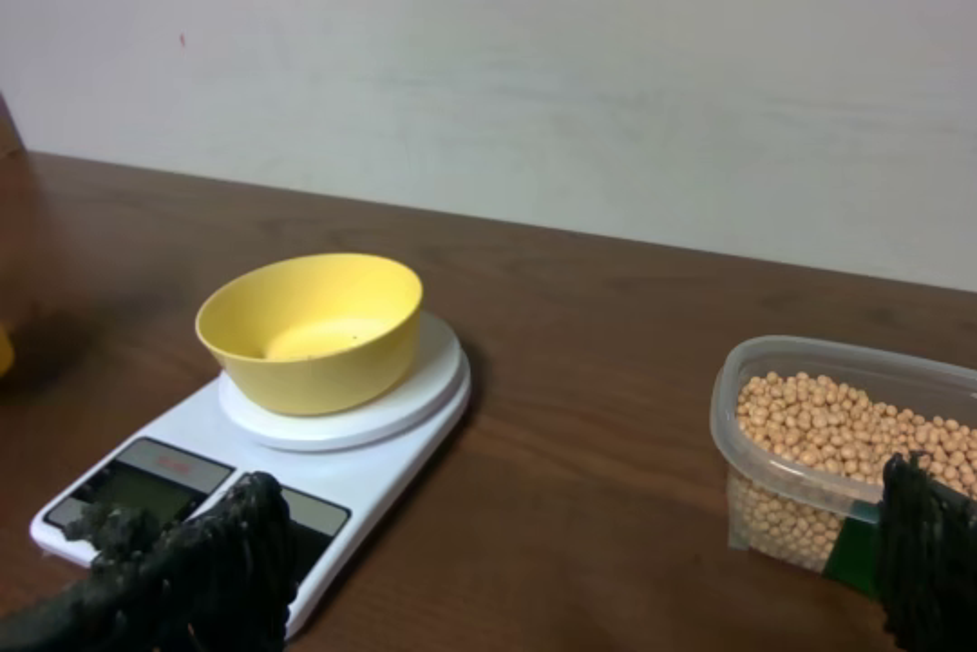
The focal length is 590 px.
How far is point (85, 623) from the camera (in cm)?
6.1
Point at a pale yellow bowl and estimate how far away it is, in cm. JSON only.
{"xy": [308, 326], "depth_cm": 36.8}
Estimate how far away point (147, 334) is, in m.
0.453
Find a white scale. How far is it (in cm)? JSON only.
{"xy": [344, 459], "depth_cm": 30.7}
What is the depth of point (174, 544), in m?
0.075
